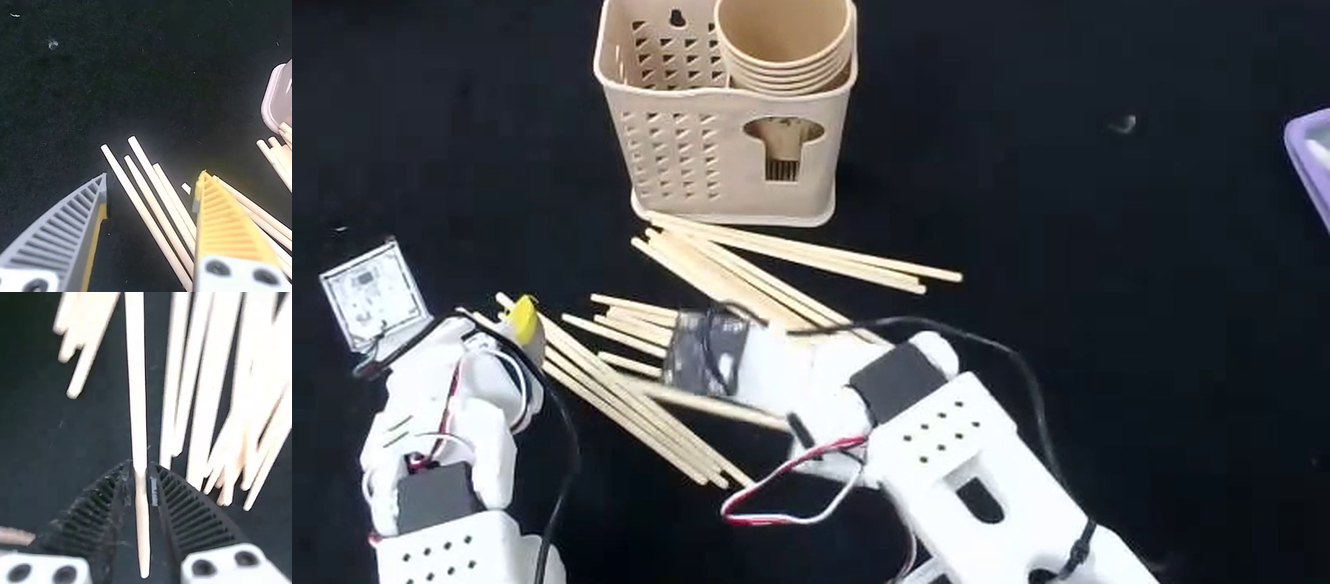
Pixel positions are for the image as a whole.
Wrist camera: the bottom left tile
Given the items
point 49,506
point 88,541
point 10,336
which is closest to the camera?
point 88,541

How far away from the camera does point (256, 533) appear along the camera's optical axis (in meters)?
0.19

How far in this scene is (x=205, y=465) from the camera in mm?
168

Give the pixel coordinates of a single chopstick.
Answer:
[134,383]

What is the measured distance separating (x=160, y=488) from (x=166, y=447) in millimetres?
53

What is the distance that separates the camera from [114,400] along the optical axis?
15.5 cm

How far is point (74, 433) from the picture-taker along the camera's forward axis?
160mm

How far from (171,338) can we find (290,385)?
0.246ft

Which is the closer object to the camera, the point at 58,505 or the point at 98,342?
the point at 98,342

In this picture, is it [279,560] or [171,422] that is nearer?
[171,422]

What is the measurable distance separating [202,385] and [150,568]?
5.17 inches

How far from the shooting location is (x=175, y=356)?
14.9 cm

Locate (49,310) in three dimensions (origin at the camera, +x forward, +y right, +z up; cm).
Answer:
(13.9, -4.8, 6.3)

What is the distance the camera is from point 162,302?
0.458 feet

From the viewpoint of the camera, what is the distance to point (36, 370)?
148 mm

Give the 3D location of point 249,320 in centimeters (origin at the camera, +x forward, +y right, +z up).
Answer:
(14.2, 5.4, 6.2)

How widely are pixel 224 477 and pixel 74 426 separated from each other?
0.10 metres

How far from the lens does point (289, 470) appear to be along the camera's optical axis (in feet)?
0.58
